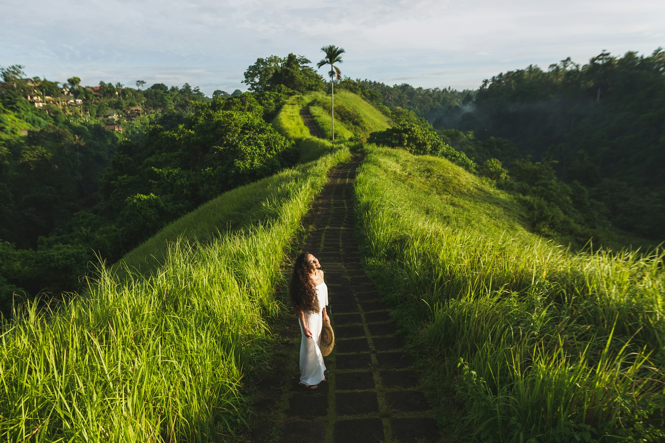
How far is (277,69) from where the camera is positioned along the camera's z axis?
173 ft

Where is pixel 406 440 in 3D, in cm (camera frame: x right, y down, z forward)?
(52, 152, 249)

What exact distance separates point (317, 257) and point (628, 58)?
76738 millimetres

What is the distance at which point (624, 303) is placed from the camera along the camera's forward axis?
308 centimetres

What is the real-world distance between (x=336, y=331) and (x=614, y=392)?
2515mm

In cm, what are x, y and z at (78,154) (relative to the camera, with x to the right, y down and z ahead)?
(-3383, -890, 4769)

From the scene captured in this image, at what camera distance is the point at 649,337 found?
2.83m

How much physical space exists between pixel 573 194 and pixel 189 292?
3061 cm

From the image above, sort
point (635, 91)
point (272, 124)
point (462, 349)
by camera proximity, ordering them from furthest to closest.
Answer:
point (635, 91)
point (272, 124)
point (462, 349)

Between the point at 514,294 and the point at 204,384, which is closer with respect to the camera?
the point at 204,384

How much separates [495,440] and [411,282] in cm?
220

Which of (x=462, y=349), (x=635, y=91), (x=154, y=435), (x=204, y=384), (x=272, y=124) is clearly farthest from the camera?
(x=635, y=91)

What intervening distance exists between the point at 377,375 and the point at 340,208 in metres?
6.63

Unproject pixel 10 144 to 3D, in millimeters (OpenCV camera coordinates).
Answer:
(-38863, -9279, 43281)

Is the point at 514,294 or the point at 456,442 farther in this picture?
the point at 514,294

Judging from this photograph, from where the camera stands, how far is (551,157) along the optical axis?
1924 inches

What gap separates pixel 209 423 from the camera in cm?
249

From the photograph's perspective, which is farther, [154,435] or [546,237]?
[546,237]

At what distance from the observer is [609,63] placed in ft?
201

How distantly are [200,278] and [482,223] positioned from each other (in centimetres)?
1075

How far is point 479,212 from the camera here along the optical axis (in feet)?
44.7

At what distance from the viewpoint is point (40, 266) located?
46.1 feet

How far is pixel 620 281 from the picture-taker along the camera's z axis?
346 cm
